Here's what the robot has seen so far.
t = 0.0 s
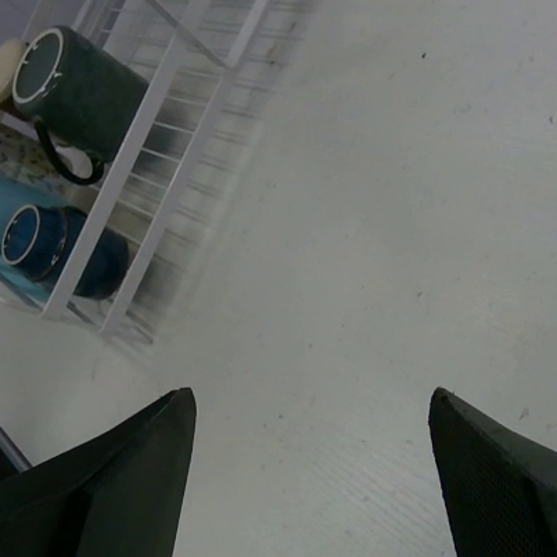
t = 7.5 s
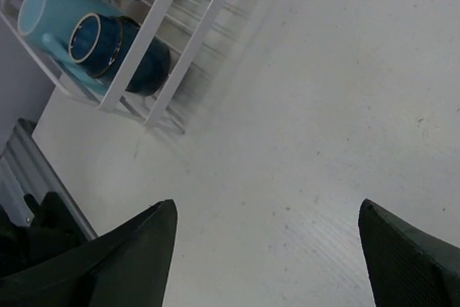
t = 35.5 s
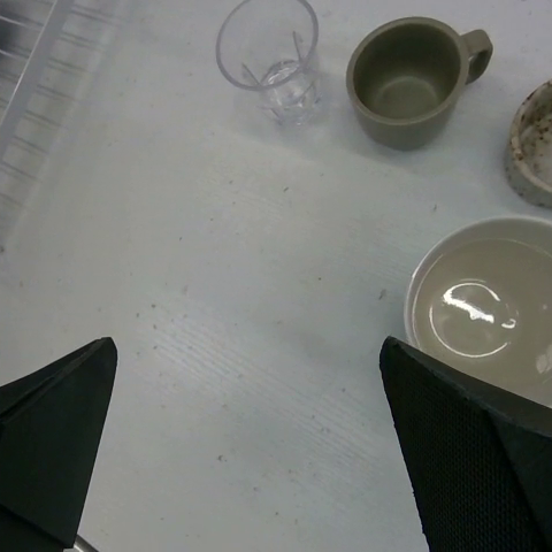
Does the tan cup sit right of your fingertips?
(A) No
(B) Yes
B
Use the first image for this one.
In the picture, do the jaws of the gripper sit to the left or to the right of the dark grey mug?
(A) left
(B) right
B
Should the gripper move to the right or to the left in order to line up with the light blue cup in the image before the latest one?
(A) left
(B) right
A
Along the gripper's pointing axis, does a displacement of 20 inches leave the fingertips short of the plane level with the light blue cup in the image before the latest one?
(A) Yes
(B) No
B
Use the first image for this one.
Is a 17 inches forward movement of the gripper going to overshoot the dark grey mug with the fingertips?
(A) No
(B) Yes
B
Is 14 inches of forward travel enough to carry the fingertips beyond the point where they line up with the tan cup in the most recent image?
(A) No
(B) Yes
B
